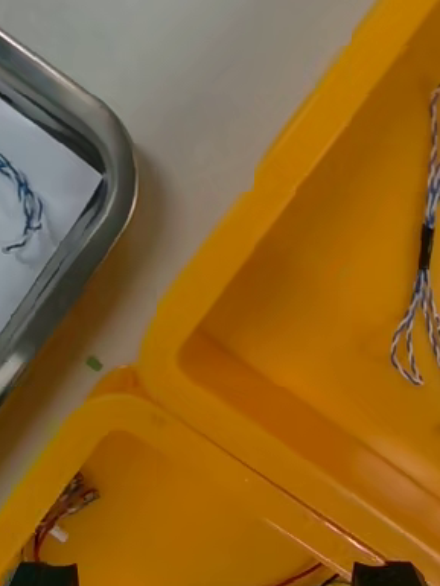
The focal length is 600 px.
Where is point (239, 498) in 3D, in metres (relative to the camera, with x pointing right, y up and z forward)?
(0.008, -0.079, 0.232)

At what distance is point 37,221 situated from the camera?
0.896 ft

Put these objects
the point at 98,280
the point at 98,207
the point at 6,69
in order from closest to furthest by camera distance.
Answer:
the point at 6,69, the point at 98,207, the point at 98,280

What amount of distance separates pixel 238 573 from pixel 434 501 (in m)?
0.105

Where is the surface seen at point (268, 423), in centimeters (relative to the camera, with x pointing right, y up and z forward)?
(1.9, -5.2, 23.9)

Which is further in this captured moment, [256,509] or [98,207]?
[98,207]

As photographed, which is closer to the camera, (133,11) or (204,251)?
(204,251)

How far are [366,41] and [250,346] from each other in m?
0.144

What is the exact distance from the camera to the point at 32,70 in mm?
234

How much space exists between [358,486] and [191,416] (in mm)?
76

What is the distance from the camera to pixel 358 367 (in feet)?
0.954

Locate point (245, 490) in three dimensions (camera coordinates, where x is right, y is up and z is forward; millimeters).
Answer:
(10, -76, 232)

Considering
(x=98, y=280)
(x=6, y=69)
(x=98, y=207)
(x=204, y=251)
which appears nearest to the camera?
(x=204, y=251)

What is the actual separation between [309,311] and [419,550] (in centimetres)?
11.1

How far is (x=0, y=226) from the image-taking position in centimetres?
27.4

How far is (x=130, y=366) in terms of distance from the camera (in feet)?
0.949

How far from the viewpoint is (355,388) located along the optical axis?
0.960ft

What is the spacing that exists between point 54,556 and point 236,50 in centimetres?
26.2

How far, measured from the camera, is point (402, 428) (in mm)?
297

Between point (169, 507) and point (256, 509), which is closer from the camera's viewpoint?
point (256, 509)

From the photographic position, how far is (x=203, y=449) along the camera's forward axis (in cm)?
22.8

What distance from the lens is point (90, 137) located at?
0.245 meters
